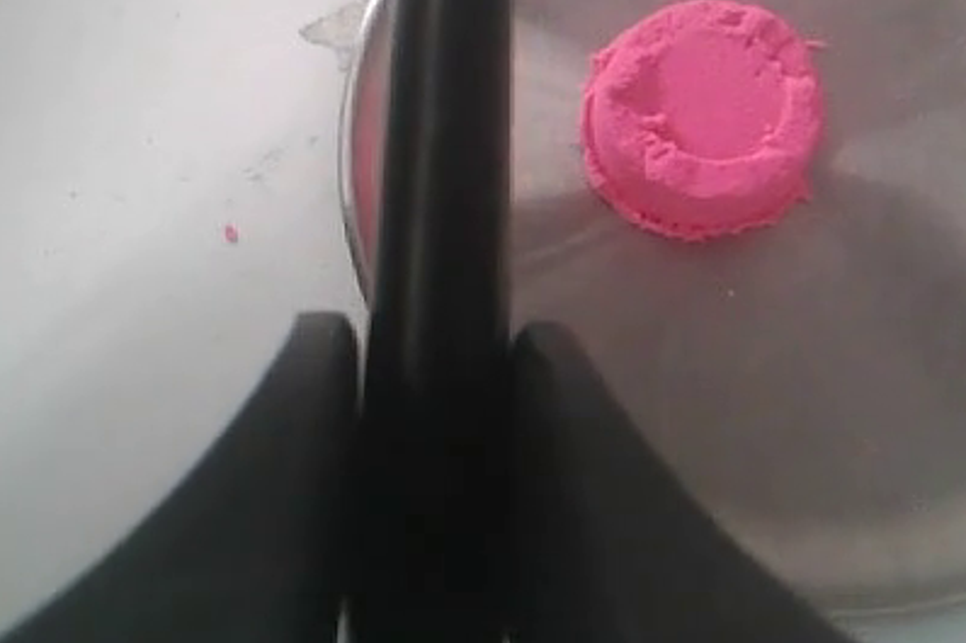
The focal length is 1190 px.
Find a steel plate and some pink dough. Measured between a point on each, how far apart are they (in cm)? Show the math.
Steel plate: at (836, 367), depth ≈ 33.3 cm
Pink dough: at (700, 129), depth ≈ 34.3 cm
Gap across the image ≈ 7.5 cm
Depth gap = 34.3 − 33.3 = 1.0 cm
Straight-line distance = √(gap across the image² + depth gap²) = √(7.5² + 1.0²) = 7.6 cm
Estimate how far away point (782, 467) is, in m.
0.324
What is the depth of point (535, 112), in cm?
37.4
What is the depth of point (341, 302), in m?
0.362
